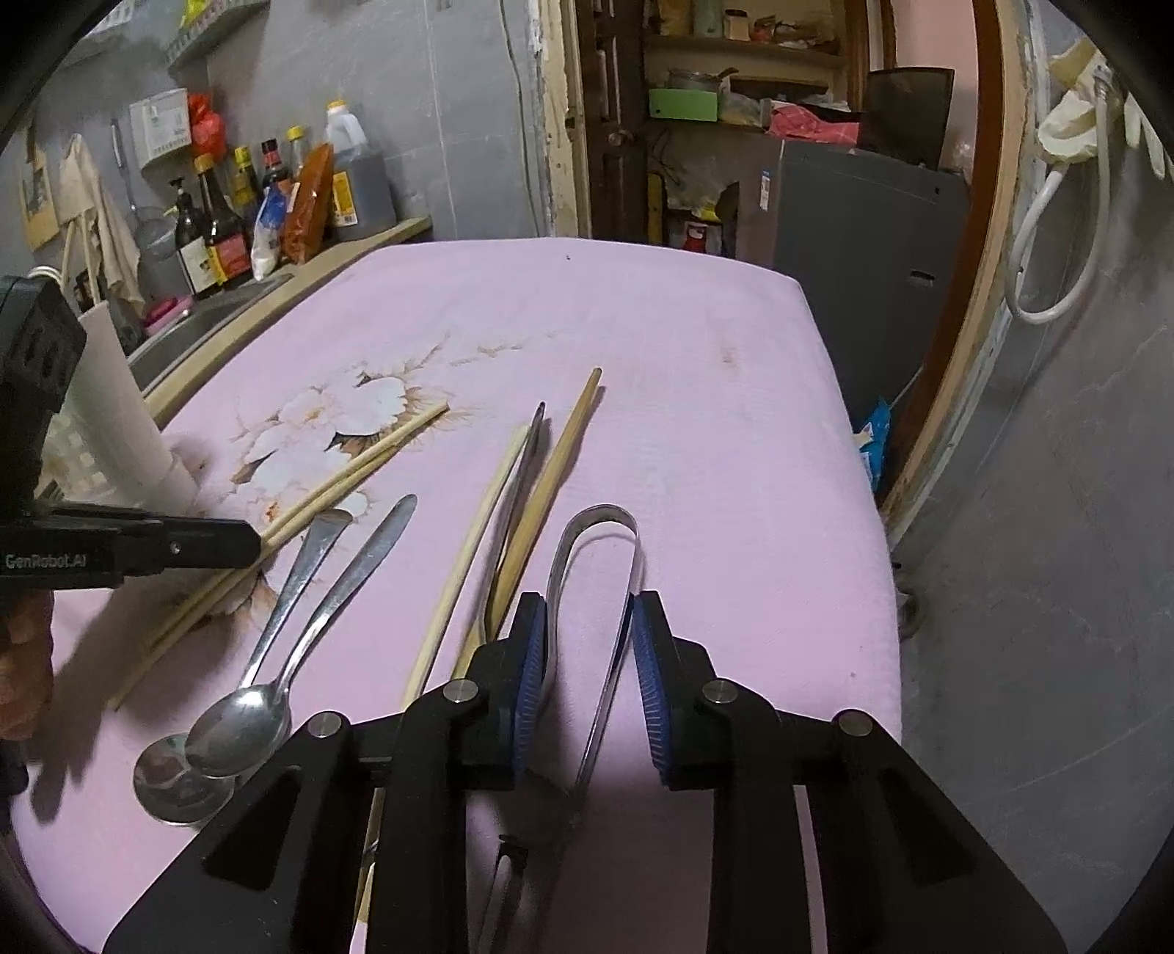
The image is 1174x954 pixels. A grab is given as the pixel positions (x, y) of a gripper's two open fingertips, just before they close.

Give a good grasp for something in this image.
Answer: [[487, 454], [545, 462]]

